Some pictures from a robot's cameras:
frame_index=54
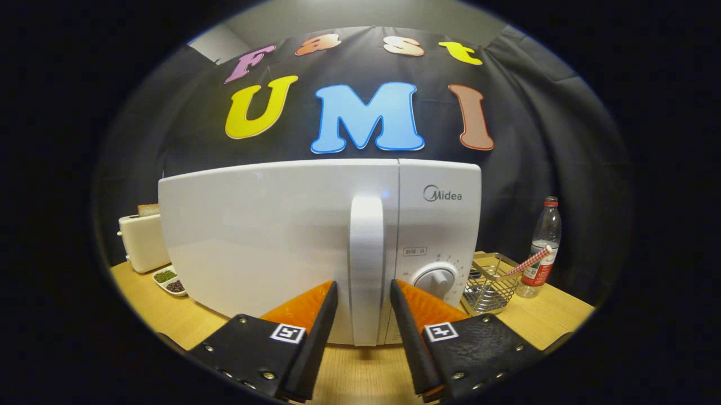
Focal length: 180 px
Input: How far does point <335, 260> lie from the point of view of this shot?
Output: Point <335, 260> sits about 0.134 m away.
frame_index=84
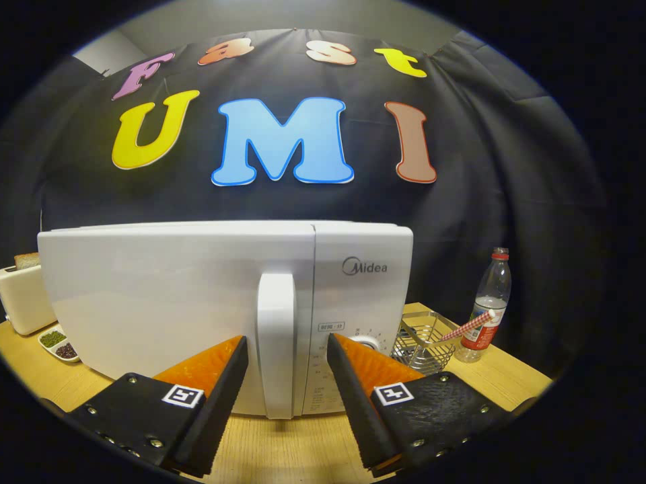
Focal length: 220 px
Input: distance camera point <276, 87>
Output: The depth is 0.479 m.
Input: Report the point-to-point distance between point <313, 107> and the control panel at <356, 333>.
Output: Just about 0.602 m.
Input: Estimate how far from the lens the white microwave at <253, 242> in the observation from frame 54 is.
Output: Close to 0.133 m.
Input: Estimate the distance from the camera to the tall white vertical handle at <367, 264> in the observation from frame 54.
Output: Roughly 0.103 m from the viewpoint.
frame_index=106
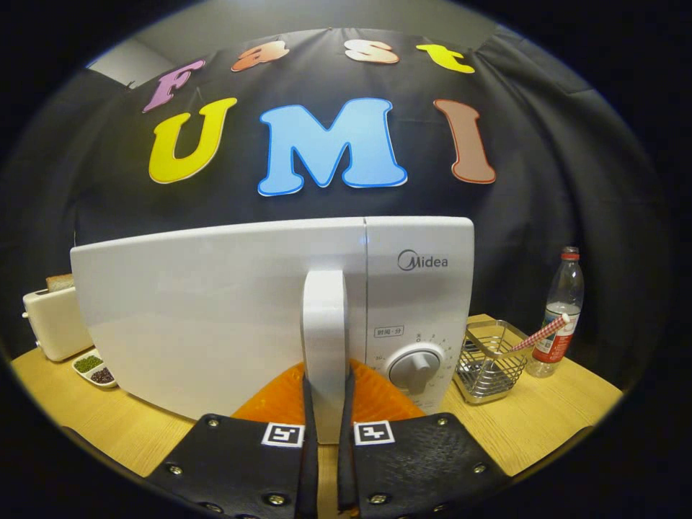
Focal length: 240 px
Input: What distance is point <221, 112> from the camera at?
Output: Maybe 0.485 m.
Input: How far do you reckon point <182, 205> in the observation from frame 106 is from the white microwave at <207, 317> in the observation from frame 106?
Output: I get 0.542 m.
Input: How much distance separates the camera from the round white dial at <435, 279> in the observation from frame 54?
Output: Roughly 0.132 m from the viewpoint.
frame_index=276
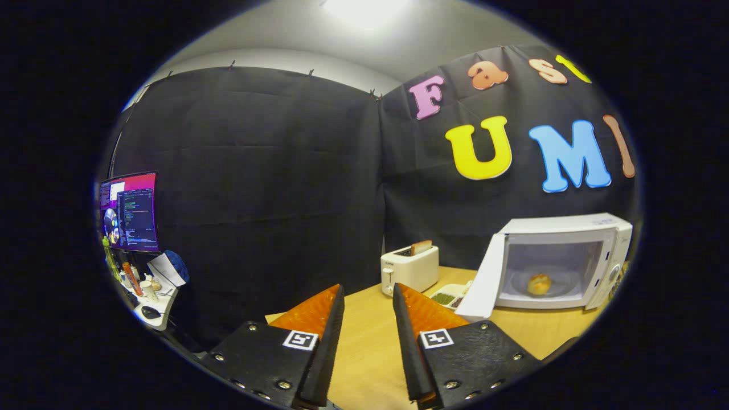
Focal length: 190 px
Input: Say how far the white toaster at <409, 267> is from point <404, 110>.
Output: That's roughly 1.052 m.
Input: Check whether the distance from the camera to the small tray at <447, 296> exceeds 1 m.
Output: no
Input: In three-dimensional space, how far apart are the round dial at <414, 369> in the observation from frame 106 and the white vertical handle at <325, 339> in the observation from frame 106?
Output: Around 0.073 m, point to point.
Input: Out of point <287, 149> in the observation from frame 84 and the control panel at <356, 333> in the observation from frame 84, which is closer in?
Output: The control panel at <356, 333> in the observation from frame 84.
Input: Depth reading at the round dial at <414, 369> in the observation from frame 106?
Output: Its depth is about 0.133 m.
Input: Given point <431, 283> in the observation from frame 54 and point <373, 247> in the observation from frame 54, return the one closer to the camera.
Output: Point <373, 247> in the observation from frame 54 sits closer.
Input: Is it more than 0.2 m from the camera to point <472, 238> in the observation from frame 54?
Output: no
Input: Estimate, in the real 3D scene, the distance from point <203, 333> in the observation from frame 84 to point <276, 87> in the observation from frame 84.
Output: 0.692 m or so.
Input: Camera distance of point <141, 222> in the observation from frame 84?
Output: It's 0.446 m away.
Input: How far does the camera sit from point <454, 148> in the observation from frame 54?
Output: It's about 0.484 m away.
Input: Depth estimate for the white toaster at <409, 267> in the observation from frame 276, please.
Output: Roughly 0.510 m from the viewpoint.
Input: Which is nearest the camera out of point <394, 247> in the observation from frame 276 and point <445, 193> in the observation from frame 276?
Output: Point <445, 193> in the observation from frame 276, by the look of it.
